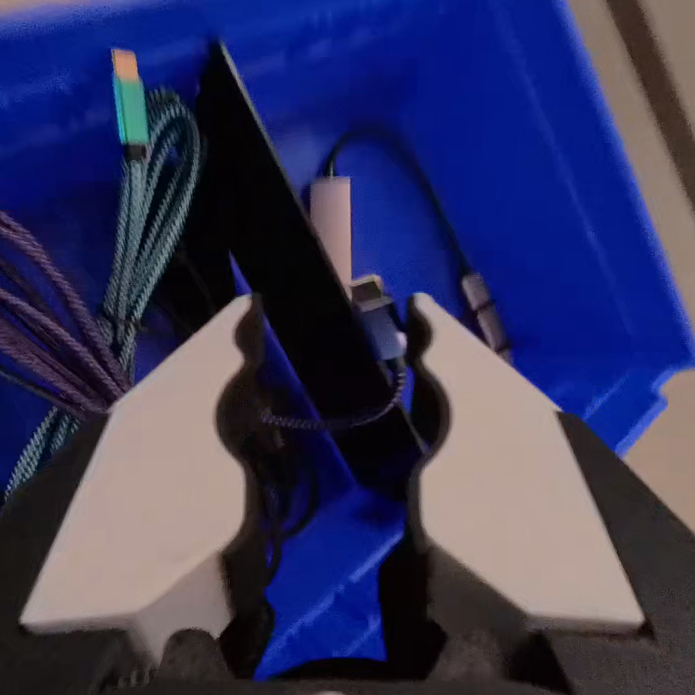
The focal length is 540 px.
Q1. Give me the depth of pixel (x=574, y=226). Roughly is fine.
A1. About 26 centimetres.

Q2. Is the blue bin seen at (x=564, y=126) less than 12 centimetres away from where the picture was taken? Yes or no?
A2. No.

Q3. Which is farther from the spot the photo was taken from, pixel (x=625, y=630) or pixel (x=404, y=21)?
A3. Pixel (x=404, y=21).

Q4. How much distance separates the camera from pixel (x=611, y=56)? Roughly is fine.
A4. About 41 centimetres.

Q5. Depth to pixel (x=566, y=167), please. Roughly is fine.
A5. About 25 centimetres.

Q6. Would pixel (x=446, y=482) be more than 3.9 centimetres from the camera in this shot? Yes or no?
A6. Yes.

